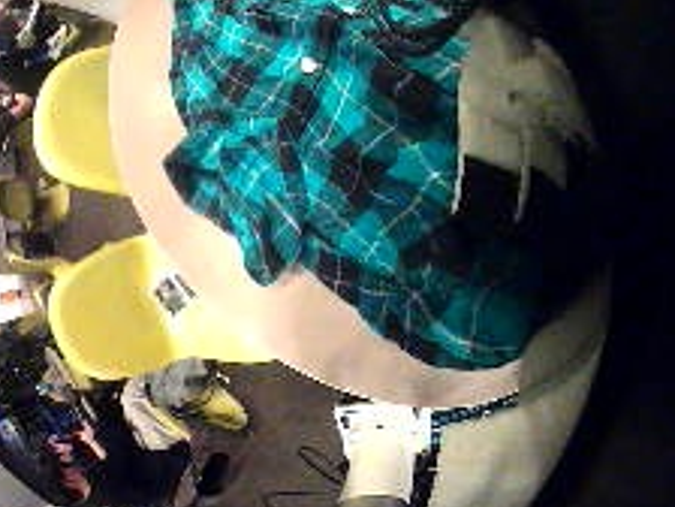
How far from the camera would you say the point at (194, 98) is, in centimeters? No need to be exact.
It's roughly 17 centimeters from the lens.
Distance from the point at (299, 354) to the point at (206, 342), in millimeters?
Around 566 millimeters, point to point.
